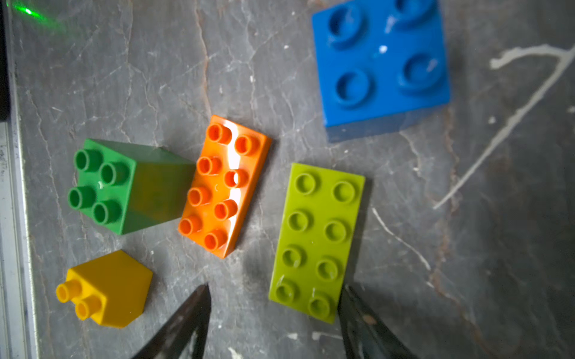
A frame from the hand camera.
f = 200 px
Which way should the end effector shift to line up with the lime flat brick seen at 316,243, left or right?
right
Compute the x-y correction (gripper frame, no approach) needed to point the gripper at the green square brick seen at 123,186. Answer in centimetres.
left by 6.6 cm, up by 4.7 cm
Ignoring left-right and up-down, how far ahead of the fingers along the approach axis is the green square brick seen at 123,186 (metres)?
approximately 0.012 m
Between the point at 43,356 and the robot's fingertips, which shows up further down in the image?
the point at 43,356
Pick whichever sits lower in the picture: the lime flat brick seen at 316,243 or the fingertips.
the fingertips
